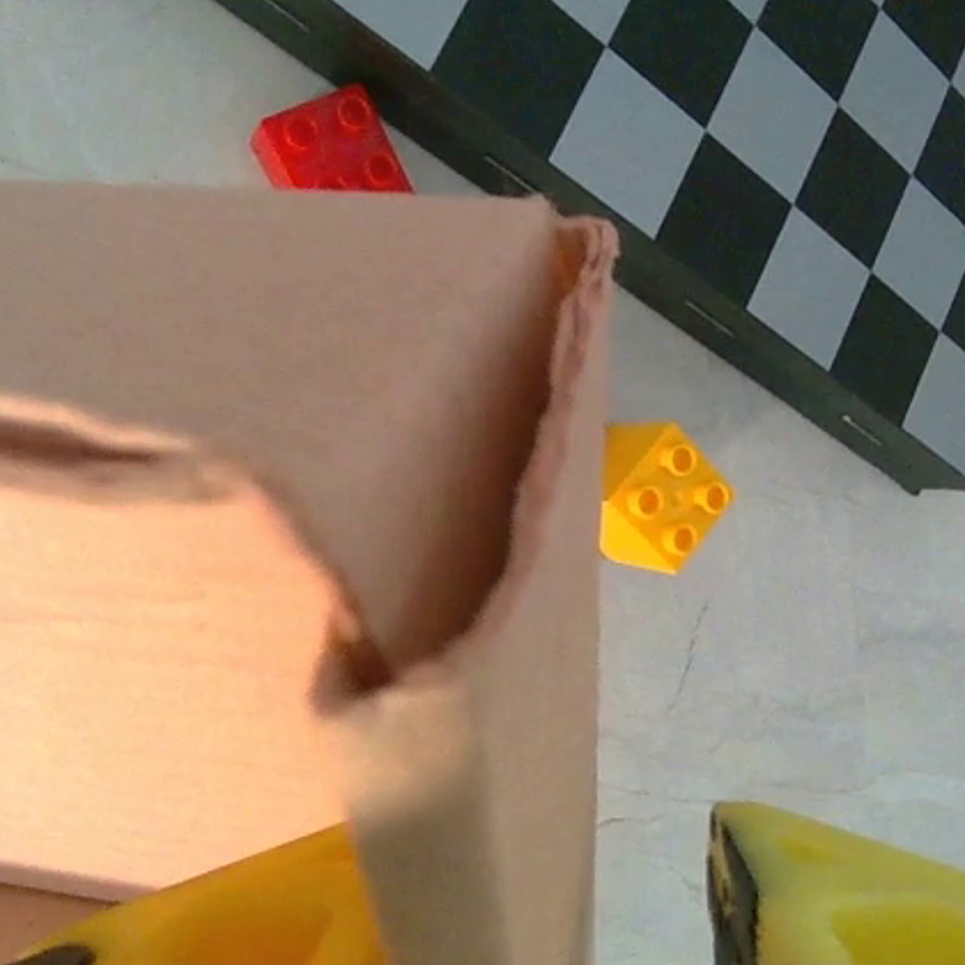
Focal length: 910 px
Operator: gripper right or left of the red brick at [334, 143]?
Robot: right
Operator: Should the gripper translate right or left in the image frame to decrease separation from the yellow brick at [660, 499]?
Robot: right
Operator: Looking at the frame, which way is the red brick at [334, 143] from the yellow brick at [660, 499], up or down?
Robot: up
